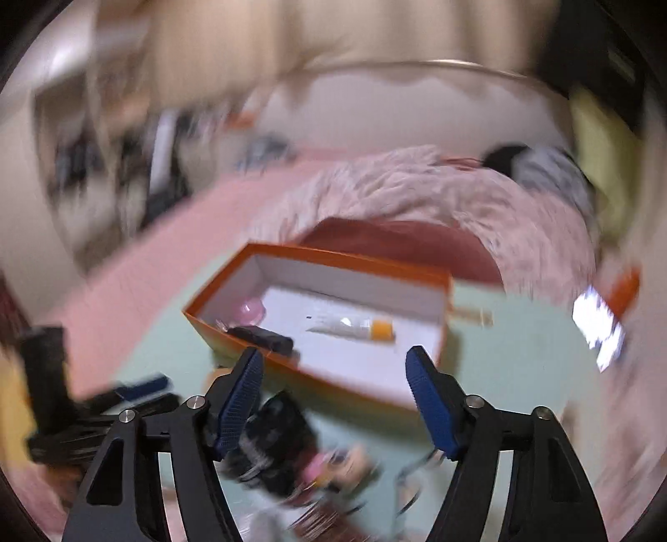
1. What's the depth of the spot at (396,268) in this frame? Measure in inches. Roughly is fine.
10 in.
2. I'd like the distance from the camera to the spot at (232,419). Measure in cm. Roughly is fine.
7 cm.
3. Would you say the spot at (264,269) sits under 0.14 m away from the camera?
No.
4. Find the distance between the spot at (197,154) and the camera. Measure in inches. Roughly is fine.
50 in.
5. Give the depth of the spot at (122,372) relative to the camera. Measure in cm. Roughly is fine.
26 cm.
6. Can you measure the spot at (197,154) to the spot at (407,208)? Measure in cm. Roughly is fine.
140 cm.
